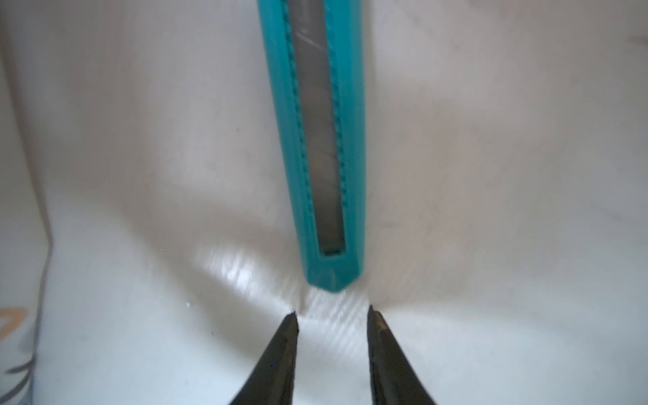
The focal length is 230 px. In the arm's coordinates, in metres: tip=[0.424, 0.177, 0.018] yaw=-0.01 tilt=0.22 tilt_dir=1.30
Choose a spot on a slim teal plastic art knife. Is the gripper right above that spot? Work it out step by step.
Slim teal plastic art knife: pixel (311, 30)
Going straight down, the gripper lands at: (328, 309)
Offset right in the picture ≈ -0.007 m
Offset up in the picture ≈ 0.103 m
Picture right, in the arm's axes = (cos(yaw), sin(yaw)) = (cos(-0.01), sin(-0.01)) = (1.000, -0.010)
Picture up, in the arm's axes = (-sin(yaw), cos(yaw)) = (0.010, 1.000)
Move = offset right · picture right + offset up · picture up = -0.007 · (1.000, -0.010) + 0.103 · (0.010, 1.000) = (-0.006, 0.103) m
Target = tip + move = (0.424, 0.177) + (-0.006, 0.103) = (0.418, 0.280) m
Length of the move = √((-0.006)² + 0.103²) = 0.103 m
Lined up (within 0.02 m)? 0.103 ≥ 0.02, so no
